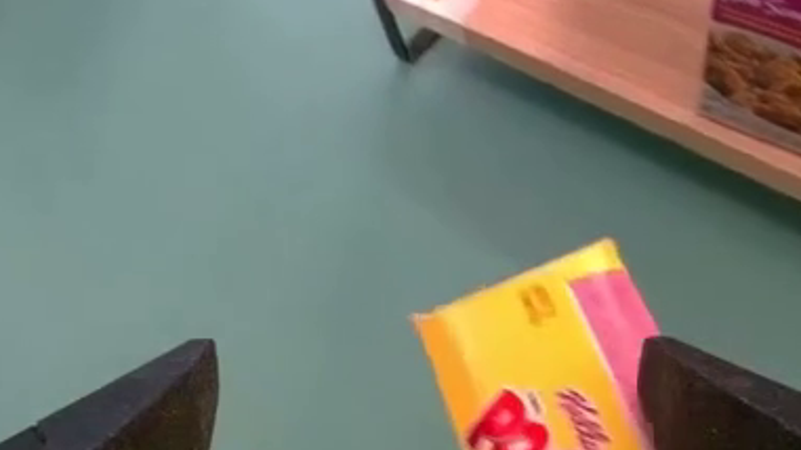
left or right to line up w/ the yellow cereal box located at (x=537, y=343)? right
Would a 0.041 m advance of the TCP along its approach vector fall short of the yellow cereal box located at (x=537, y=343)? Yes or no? no
